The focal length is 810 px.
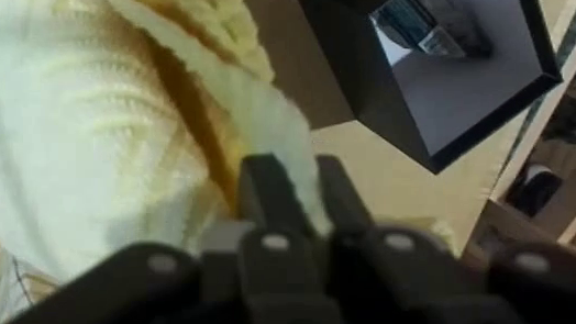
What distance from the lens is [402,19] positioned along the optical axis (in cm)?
66.1

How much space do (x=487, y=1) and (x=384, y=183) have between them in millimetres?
187

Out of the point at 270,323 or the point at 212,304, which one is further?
the point at 212,304

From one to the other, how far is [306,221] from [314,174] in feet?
0.069

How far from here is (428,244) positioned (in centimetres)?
13.5

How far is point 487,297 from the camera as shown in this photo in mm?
115

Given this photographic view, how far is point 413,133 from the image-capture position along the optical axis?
0.613 metres

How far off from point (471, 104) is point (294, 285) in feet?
1.834

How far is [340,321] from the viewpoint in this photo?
0.104 metres

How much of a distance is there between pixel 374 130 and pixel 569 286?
0.559 meters

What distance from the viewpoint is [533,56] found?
25.38 inches

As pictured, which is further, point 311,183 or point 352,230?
point 311,183

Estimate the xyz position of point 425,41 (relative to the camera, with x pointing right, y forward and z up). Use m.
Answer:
(0.110, 0.683, 0.099)

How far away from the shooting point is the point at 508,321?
107 millimetres

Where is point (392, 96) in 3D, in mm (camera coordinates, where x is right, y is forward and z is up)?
(72, 591, 47)

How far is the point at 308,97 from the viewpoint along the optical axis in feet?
2.198

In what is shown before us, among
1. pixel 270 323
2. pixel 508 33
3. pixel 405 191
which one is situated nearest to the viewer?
pixel 270 323
